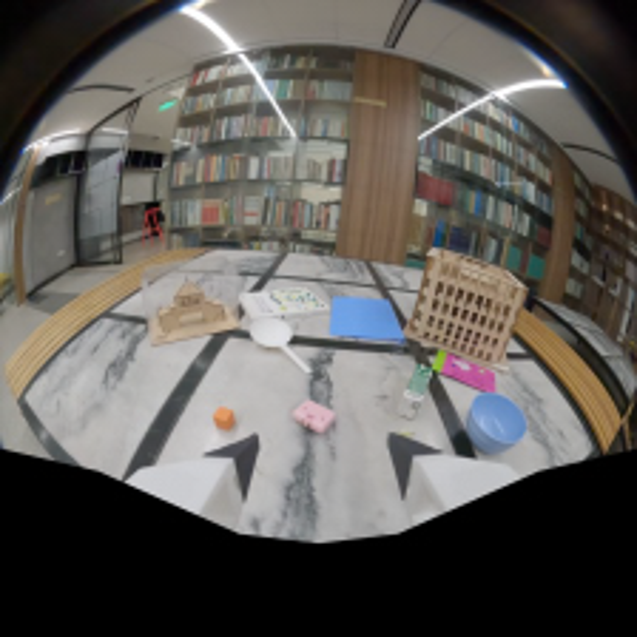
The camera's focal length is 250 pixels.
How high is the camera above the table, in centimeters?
36 cm
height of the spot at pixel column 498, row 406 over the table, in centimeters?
3 cm
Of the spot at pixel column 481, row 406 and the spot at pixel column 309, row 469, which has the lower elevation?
the spot at pixel column 309, row 469
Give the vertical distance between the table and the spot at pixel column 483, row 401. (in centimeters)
4 cm
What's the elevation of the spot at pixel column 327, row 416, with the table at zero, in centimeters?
2 cm
